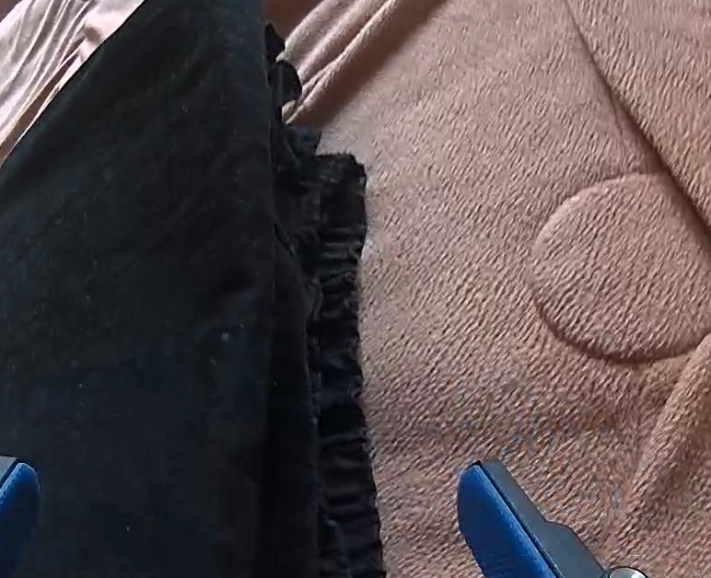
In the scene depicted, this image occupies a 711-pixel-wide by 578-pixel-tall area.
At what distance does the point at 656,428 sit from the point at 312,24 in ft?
0.719

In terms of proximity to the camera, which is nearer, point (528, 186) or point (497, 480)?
point (497, 480)

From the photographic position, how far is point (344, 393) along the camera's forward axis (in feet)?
0.562

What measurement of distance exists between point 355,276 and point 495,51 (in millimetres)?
96

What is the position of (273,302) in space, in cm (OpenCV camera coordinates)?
(-2.3, 0.4, 16.1)

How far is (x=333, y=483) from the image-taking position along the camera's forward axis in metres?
0.159

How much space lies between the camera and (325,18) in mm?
249

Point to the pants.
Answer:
(141, 332)

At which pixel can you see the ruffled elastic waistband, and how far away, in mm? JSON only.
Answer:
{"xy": [343, 442], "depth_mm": 165}

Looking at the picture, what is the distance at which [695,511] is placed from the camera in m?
0.117

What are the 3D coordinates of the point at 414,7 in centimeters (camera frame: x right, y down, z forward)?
(2.8, -11.5, 21.9)

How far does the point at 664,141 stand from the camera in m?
0.146

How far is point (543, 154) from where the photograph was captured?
16.9cm

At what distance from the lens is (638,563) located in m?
0.118

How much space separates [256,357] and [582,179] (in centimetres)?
10.6

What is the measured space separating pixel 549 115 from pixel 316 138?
0.090 meters

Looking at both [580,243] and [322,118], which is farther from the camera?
[322,118]

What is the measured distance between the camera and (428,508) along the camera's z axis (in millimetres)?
153

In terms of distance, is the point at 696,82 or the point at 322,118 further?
the point at 322,118
